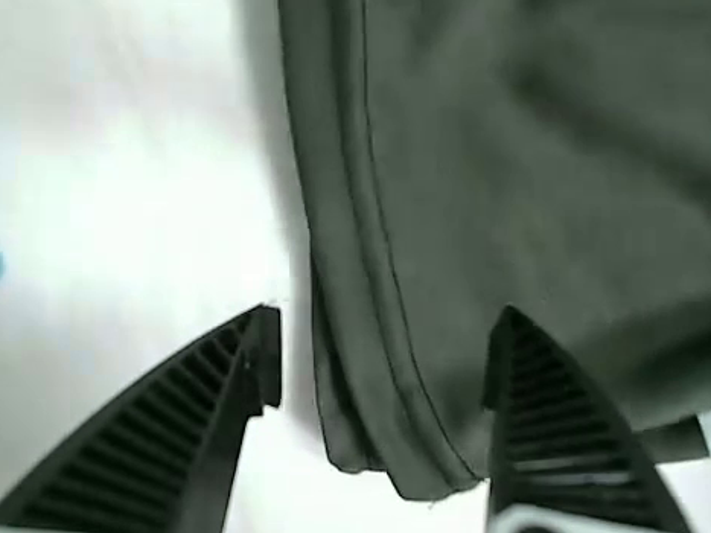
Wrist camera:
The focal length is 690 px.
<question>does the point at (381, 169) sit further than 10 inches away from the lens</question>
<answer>No.</answer>
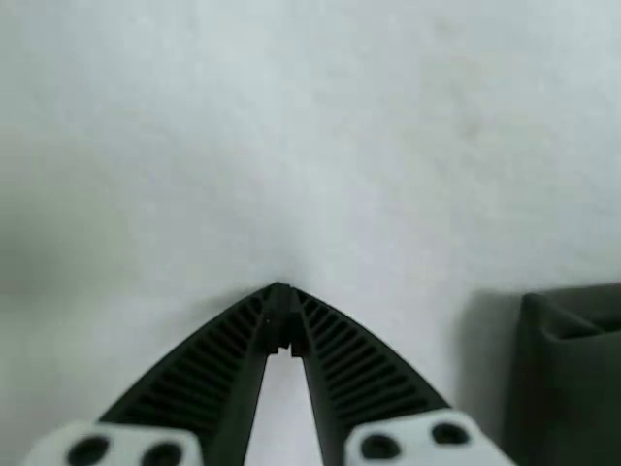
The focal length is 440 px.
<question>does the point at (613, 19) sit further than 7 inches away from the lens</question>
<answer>No.</answer>
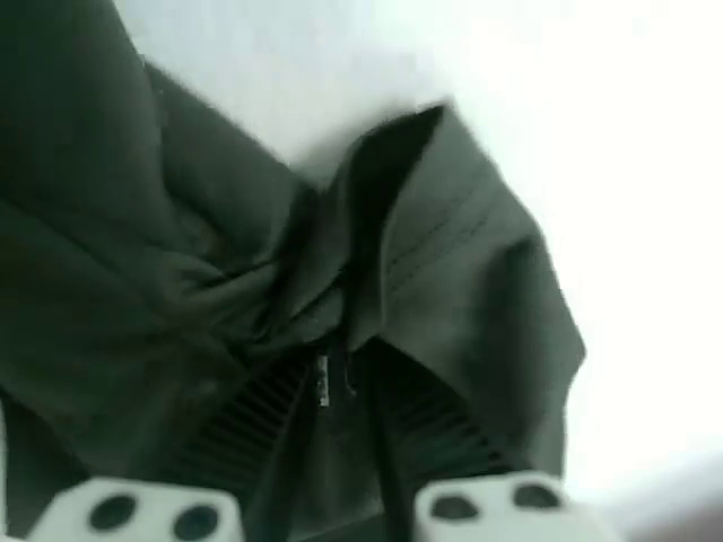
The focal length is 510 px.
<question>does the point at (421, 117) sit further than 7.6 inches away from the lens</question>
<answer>No.</answer>
